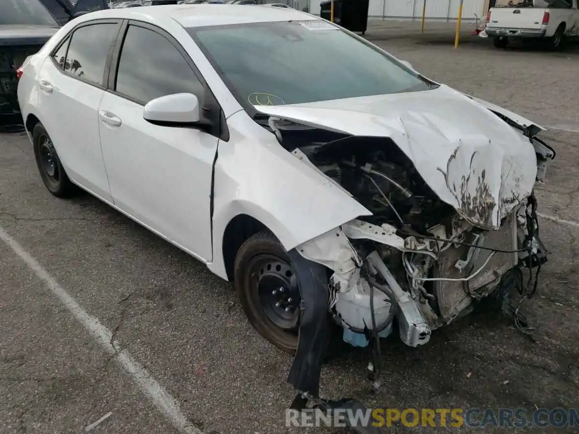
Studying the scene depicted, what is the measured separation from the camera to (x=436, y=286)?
2595 mm

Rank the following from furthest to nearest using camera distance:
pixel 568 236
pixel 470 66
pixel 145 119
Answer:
pixel 470 66 > pixel 568 236 > pixel 145 119

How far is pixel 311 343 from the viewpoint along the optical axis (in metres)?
2.41

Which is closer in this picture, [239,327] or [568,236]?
[239,327]

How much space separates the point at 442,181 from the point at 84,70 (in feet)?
10.1

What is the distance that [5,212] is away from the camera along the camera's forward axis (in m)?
4.88

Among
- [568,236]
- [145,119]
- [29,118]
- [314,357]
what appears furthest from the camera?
[29,118]

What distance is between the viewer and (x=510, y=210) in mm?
2613

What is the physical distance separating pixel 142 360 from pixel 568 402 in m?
2.23

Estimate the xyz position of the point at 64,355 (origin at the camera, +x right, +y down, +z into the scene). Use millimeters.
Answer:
(-1274, 785, 2935)

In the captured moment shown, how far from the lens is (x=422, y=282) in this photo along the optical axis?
254 centimetres

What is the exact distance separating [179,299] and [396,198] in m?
1.64

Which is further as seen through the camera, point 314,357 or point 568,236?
point 568,236

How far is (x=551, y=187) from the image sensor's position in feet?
17.3

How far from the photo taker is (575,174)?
220 inches

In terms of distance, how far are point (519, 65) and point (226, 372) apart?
13.6 m

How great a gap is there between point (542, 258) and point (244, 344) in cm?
193

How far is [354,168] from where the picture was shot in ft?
8.78

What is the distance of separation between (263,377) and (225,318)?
0.60 meters

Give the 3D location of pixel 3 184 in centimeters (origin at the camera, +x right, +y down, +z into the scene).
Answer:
(-311, -35, 562)

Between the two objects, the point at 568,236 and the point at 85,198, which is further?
the point at 85,198

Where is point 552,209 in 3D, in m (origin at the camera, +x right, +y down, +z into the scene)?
(2.43, -0.07, 4.74)

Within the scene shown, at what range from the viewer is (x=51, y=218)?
4.72 m
